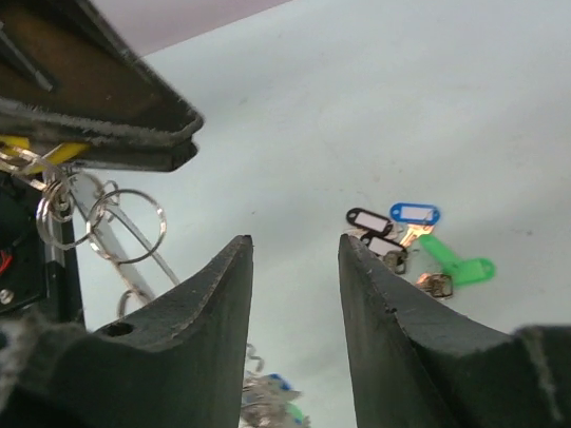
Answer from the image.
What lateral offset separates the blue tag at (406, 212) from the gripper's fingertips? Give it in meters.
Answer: 0.110 meters to the right.
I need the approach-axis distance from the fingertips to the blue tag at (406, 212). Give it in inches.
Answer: About 7.6 inches.
